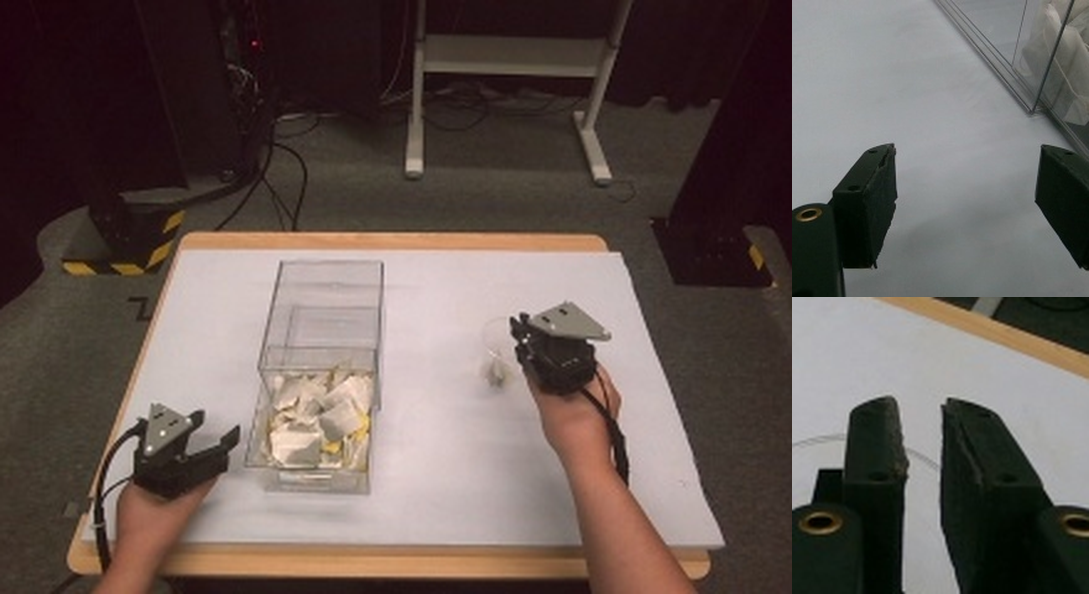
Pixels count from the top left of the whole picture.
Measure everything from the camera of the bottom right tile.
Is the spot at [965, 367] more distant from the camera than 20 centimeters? yep
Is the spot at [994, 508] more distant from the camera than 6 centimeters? yep
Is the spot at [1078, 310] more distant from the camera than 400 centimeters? nope
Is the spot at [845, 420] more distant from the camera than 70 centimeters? nope
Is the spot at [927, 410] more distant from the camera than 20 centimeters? yep
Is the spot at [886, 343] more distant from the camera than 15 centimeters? yep
